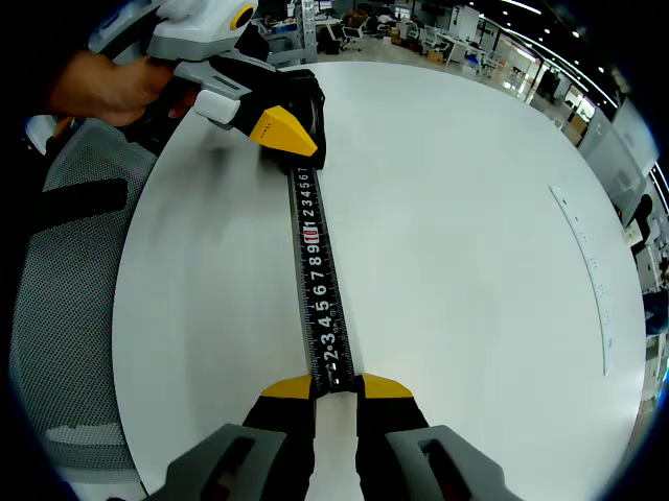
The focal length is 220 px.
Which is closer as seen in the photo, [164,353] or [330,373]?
[330,373]

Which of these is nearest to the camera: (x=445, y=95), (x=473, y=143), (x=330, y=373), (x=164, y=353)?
(x=330, y=373)

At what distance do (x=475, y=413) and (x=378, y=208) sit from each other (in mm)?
177

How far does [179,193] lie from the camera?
0.623 feet

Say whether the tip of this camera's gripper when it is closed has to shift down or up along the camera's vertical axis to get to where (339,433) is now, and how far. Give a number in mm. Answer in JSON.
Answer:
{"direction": "down", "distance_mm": 45}

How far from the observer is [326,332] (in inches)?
4.59

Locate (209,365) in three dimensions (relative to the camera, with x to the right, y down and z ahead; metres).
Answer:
(-0.091, 0.071, 0.127)

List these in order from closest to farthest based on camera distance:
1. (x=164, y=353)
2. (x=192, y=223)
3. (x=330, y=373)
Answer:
(x=330, y=373), (x=164, y=353), (x=192, y=223)

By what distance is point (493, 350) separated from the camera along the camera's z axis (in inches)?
4.96

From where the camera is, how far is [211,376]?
12.4 cm

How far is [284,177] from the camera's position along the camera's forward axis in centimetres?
18.7

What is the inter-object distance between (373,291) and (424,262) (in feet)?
0.146

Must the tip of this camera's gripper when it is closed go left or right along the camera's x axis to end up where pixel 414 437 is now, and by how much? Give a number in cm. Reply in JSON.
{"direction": "right", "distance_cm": 2.0}

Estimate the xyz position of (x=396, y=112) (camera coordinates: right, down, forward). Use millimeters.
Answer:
(75, -196, 225)

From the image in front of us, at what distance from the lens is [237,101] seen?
0.112 meters

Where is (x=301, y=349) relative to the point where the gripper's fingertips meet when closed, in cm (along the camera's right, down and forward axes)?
(-2.7, -0.9, 0.7)

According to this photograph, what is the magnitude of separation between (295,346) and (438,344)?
95 mm

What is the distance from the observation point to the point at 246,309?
0.468ft

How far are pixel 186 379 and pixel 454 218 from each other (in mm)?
250

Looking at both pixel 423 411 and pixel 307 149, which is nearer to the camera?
pixel 423 411

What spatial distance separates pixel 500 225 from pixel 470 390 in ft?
0.478

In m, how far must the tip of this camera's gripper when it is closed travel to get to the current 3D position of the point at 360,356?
0.012

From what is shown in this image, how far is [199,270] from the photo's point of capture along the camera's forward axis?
154 mm

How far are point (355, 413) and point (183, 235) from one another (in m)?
0.203

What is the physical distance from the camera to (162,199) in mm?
189

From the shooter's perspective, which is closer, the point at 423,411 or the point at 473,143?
the point at 423,411

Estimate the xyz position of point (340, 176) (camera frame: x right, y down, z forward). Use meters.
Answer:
(0.002, -0.078, 0.184)
